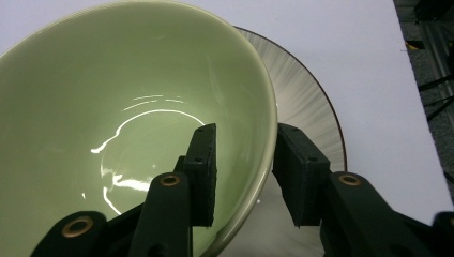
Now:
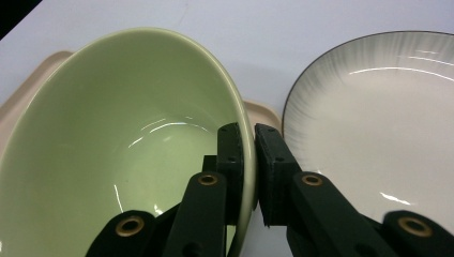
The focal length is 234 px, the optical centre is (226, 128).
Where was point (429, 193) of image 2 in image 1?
hidden
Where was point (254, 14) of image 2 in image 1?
[25, 23]
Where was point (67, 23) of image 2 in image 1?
out of view
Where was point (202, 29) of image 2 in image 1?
out of view
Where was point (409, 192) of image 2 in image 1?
hidden
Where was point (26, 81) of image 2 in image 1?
out of view
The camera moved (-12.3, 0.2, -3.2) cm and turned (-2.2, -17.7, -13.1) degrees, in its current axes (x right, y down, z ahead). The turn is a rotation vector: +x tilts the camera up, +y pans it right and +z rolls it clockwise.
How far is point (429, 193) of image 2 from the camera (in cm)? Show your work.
Match in image 1: hidden, so can't triangulate
Depth by eye ≈ 15.9 cm
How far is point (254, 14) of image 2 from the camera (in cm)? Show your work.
Match in image 1: (25, 23)
Lens distortion: small
Corrected for the turn = (25, 23) rotated by (2.2, 17.7, 13.1) degrees = (148, 1)
Shift in x = 148 - 254 = -106 px
Pixels from centre = 148 - 226 = -78 px
Depth = (focal length * move right - pixels from centre * move ahead) / shift = (234 * (-12.3) - (-78) * (-3.2)) / (-106) = (-2878.2 - 249.6) / (-106) = -3127.8 / (-106) = 29.5 cm
